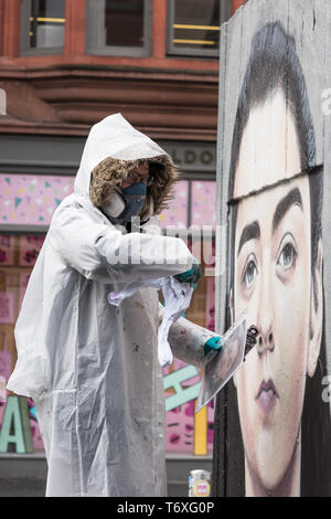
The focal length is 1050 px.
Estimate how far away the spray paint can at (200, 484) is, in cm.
590.6
